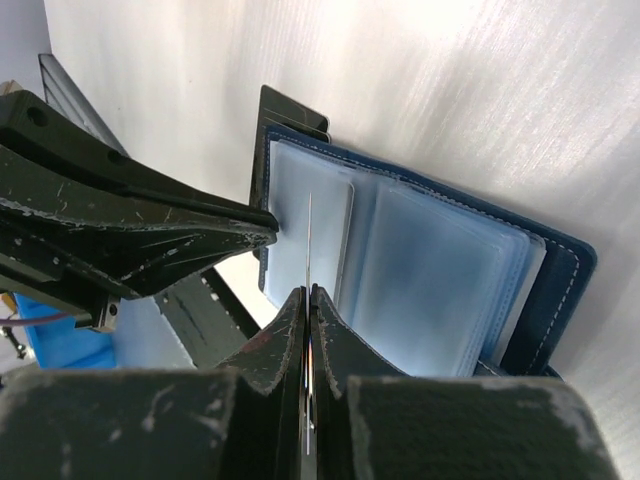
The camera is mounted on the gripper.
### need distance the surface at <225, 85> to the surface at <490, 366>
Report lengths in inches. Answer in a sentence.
The actual distance between the surface at <225, 85> and the surface at <490, 366> is close to 8.1 inches.

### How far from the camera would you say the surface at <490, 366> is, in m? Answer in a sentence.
The z-distance from the camera to the surface at <490, 366> is 0.132 meters.

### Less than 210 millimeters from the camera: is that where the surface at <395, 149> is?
yep

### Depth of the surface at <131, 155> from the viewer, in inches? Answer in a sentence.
Relative to the camera, the surface at <131, 155> sits at a depth of 15.3 inches.

